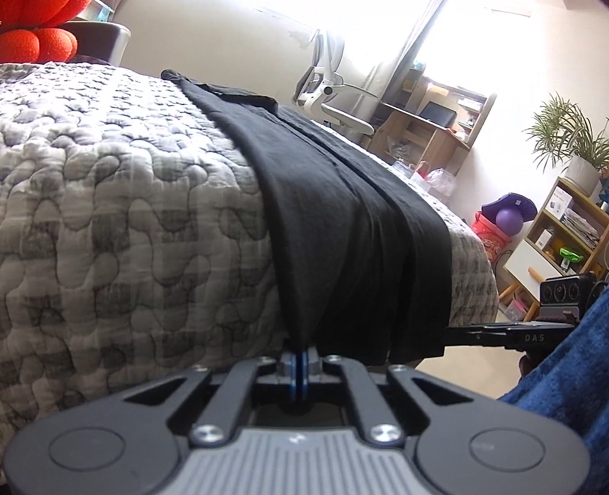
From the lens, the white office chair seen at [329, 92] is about 1.69 m away.
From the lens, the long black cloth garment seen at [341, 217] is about 0.20 m away.
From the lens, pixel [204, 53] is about 1.86 m away.
